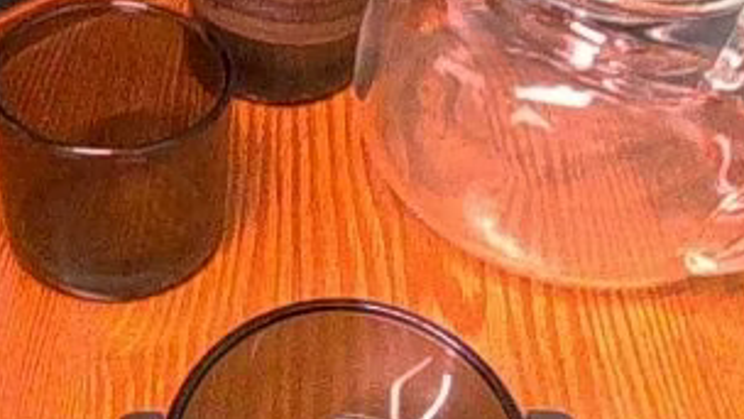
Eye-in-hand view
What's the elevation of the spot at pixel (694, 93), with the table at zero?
It's 3.0 in up.
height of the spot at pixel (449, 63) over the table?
It's 2.5 in up.
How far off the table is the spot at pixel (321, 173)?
Its height is 0.0 in.
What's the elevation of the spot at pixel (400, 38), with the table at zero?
It's 2.3 in up.
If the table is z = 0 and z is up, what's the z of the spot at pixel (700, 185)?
It's 2.2 in up.
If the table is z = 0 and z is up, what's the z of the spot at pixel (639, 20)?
Its height is 3.4 in.
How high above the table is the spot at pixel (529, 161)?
It's 2.0 in up.
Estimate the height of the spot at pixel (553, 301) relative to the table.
It's 0.0 in up.
